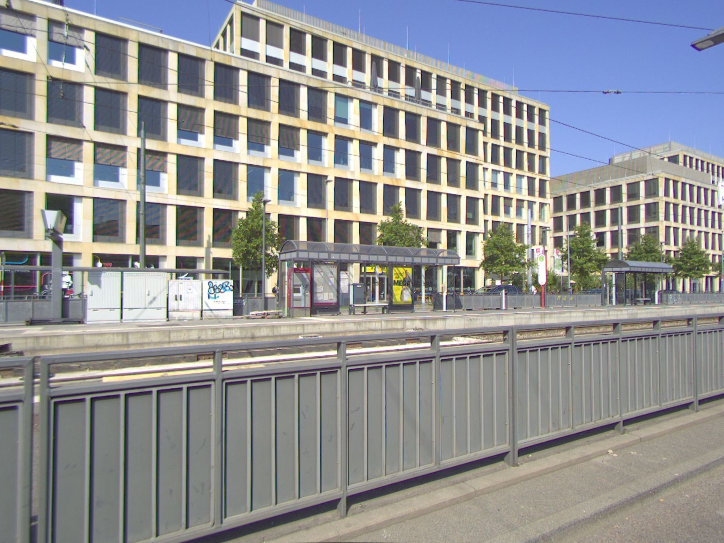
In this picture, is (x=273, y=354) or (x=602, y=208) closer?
(x=273, y=354)

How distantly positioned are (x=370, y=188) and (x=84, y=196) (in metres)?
23.9

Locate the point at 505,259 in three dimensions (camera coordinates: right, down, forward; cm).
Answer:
(1370, -116, 4329)

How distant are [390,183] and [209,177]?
58.0ft

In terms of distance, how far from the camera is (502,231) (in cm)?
4298

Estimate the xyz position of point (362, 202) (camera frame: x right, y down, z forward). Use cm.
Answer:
(3, -632, 4231)

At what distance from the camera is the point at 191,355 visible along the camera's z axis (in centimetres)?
995

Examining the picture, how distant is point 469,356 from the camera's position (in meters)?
7.34

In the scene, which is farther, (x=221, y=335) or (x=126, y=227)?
(x=126, y=227)

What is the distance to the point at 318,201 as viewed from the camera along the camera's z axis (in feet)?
130

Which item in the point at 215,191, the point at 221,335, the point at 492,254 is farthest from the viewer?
the point at 492,254

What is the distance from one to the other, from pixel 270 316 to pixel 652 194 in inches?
3044

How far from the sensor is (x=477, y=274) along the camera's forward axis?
1976 inches

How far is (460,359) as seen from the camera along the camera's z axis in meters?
7.15

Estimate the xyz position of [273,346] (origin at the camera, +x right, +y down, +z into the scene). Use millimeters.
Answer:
(-2215, 1788, 10994)

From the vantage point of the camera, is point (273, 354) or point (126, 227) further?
point (126, 227)

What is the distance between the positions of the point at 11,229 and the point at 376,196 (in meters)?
28.5

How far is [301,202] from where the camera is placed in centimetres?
3849

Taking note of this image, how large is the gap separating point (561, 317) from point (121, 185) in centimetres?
2945

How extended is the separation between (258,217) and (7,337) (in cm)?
1967

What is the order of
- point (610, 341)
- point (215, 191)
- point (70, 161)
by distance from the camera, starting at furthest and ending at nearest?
point (215, 191)
point (70, 161)
point (610, 341)

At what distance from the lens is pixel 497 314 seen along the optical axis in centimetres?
1901

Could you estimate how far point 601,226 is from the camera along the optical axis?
8008cm
